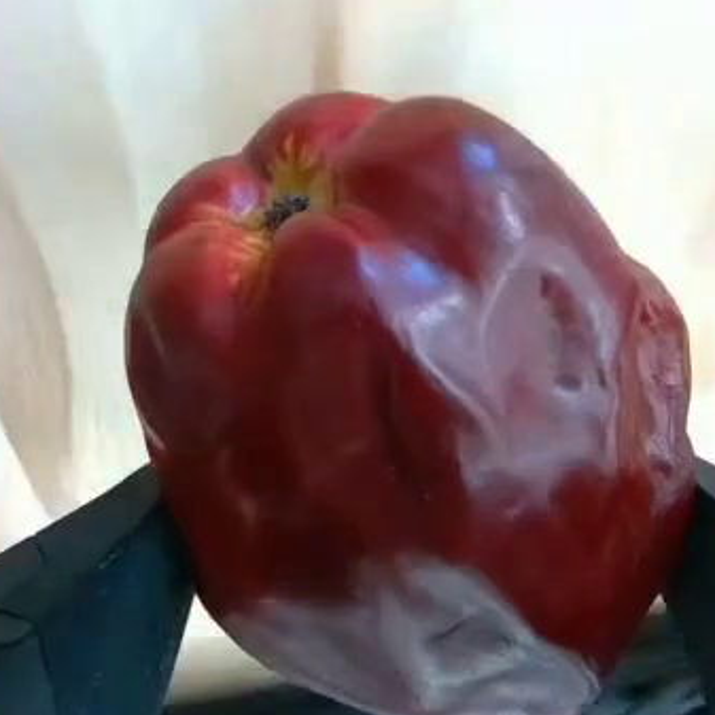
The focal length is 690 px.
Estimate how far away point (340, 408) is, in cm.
6.8
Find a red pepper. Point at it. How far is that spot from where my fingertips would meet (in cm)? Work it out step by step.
Where the fingertips would meet: pixel (445, 492), depth: about 10.9 cm
Red pepper: pixel (408, 342), depth: about 6.4 cm
Ahead = object depth - fingertip depth = 6.4 - 10.9 = -4.5 cm
Right of the fingertips: about -0.8 cm
Down from the fingertips: about -2.1 cm
Distance = sqrt(ahead^2 + right^2 + down^2) = sqrt((-4.5)^2 + (-0.8)^2 + (-2.1)^2) = 5.0 cm
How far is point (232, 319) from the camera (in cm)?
7.1
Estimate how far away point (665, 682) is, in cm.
21.9
